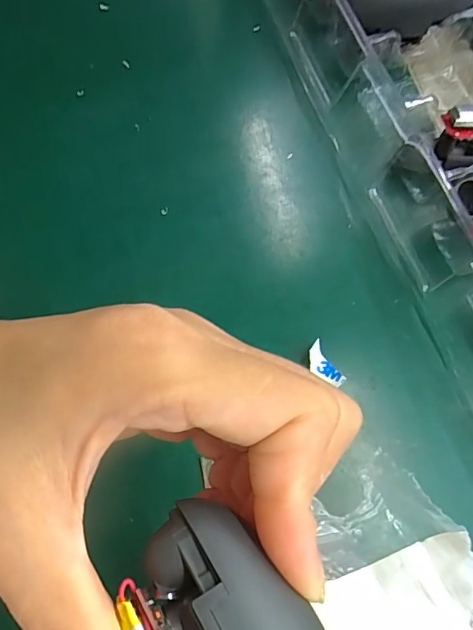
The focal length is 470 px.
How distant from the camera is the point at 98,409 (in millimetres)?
99

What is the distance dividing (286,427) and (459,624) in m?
0.103

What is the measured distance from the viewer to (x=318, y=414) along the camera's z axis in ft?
0.328

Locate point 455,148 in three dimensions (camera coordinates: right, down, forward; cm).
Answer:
(10.7, -8.0, 25.7)

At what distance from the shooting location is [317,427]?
99mm

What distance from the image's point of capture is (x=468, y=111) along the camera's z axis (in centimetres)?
24.8

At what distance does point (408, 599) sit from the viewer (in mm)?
148

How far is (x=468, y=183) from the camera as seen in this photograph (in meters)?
0.235

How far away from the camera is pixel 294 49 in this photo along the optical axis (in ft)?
0.955

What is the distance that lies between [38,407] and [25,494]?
0.020 metres

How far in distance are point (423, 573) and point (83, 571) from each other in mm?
114

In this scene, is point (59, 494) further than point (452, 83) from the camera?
No

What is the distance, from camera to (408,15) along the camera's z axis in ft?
0.907

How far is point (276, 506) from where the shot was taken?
0.323ft

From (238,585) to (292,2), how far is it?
0.299m

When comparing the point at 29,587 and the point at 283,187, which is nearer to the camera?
the point at 29,587

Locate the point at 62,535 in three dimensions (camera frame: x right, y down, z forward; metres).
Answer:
(-0.038, 0.048, 0.095)

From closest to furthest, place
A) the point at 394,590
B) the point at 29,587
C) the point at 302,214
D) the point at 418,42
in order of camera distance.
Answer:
the point at 29,587
the point at 394,590
the point at 302,214
the point at 418,42

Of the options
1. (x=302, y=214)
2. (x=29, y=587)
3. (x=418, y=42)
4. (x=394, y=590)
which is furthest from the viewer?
(x=418, y=42)

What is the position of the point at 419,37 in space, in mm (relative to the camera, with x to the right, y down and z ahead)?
(97, -147, 286)

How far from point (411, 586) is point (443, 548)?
0.054ft

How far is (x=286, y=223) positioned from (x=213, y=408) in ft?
0.570

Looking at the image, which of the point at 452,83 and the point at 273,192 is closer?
the point at 273,192
